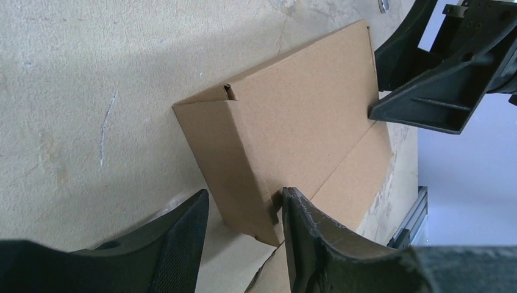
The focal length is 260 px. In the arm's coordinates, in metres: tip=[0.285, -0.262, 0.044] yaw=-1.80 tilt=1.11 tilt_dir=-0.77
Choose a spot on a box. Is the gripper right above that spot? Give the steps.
Box: pixel (280, 131)
Where the gripper would land: (248, 191)
Offset right in the picture ≈ 0.010 m
Offset up in the picture ≈ 0.034 m
Picture right, in the arm's axes = (cos(yaw), sin(yaw)) = (cos(-1.80), sin(-1.80)) = (-0.227, -0.974)
Picture up, in the arm's axes = (-sin(yaw), cos(yaw)) = (0.974, -0.227)
Move = offset right × picture right + offset up × picture up = 0.010 × (-0.227, -0.974) + 0.034 × (0.974, -0.227) = (0.031, -0.017) m
Goal = tip + move = (0.285, -0.262) + (0.031, -0.017) = (0.316, -0.279) m
Length of the move = √(0.031² + (-0.017)²) = 0.035 m
Lined up (within 0.02 m)? 0.035 ≥ 0.02, so no
